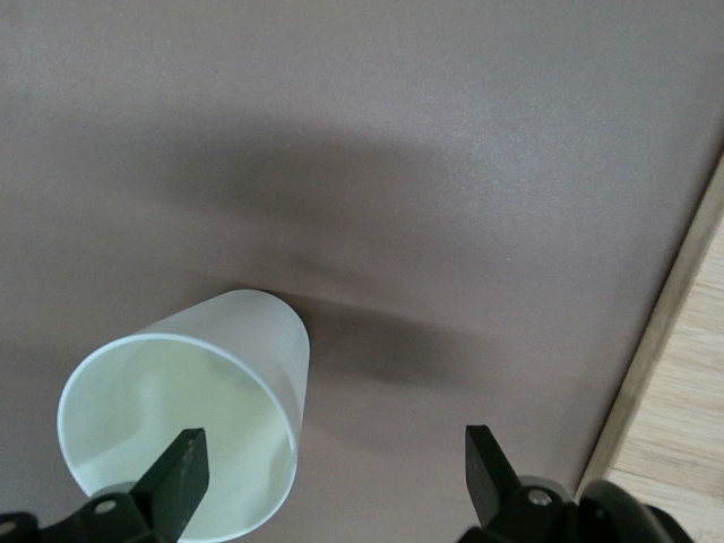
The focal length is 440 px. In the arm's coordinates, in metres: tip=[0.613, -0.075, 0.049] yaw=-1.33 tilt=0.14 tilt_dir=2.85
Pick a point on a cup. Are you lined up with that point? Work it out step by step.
Cup: at (220, 368)
Spot straight below the gripper: (348, 371)
Error right in the picture: about -0.064 m
Error up in the picture: about 0.000 m
Picture right, in the arm's axes = (cos(yaw), sin(yaw)) = (cos(-1.33), sin(-1.33)) = (0.238, -0.971)
Picture up, in the arm's axes = (-sin(yaw), cos(yaw)) = (0.971, 0.238)
Move = error right * picture right + error up * picture up = -0.064 * (0.238, -0.971) + 0.000 * (0.971, 0.238) = (-0.015, 0.062) m
New position = tip + move = (0.613, -0.075) + (-0.015, 0.062) = (0.598, -0.013) m
Length of the move = sqrt((-0.015)^2 + 0.062^2) = 0.064 m
Lined up (within 0.02 m)? 0.064 >= 0.02, so no
